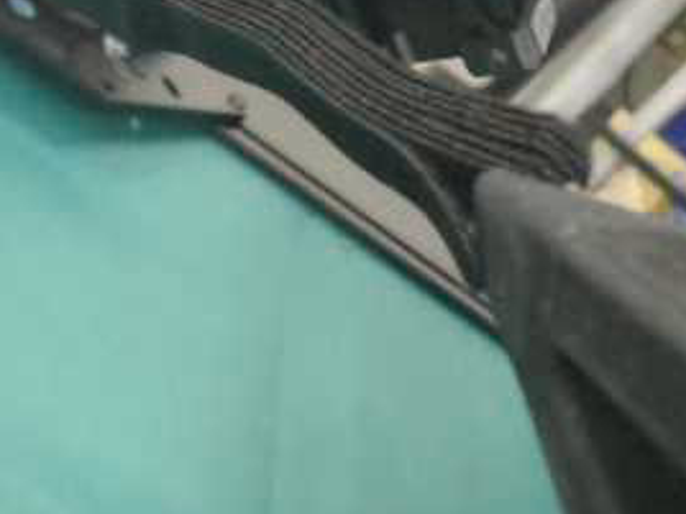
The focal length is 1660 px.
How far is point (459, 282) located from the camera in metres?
0.735

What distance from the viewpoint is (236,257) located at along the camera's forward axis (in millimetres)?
639

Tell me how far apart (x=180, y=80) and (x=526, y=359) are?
1.734 feet

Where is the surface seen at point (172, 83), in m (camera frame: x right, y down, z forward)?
(-0.068, -0.069, 0.659)

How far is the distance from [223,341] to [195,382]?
31 mm

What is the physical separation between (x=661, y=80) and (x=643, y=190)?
0.876ft

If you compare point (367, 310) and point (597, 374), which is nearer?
point (597, 374)

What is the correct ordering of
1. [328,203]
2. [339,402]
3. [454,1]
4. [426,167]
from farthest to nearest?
1. [328,203]
2. [339,402]
3. [454,1]
4. [426,167]

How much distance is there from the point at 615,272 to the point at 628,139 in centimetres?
274.0

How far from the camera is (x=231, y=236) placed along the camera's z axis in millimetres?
647

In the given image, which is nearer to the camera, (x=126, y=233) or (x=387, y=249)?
(x=126, y=233)

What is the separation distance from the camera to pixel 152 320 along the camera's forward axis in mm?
572

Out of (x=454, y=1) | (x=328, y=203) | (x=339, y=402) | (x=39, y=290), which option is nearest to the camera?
(x=454, y=1)

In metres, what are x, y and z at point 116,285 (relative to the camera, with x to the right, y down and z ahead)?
(-0.078, 0.010, 0.571)

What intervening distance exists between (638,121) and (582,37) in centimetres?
38.4

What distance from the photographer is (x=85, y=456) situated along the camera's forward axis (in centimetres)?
50.0

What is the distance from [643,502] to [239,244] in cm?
52.2

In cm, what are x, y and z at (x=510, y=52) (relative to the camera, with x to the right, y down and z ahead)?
(2.9, -3.5, 28.4)

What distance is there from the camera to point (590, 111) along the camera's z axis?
3152 mm

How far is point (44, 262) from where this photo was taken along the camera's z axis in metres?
0.552

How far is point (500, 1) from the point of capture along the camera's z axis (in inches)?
10.98

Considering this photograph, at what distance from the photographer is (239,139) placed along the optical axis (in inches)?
27.17

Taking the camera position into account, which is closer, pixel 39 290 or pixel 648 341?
pixel 648 341
